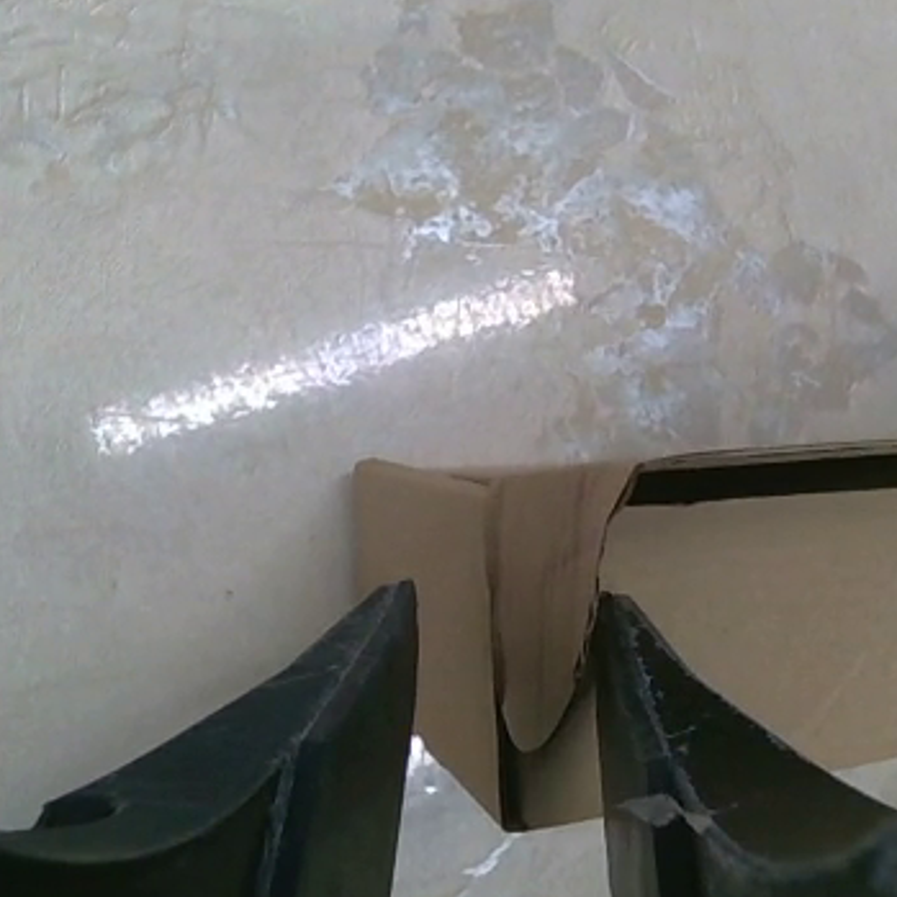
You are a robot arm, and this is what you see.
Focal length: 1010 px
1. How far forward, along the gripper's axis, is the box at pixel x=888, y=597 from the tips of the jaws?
1.2 cm.
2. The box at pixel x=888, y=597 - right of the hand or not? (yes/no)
Yes.
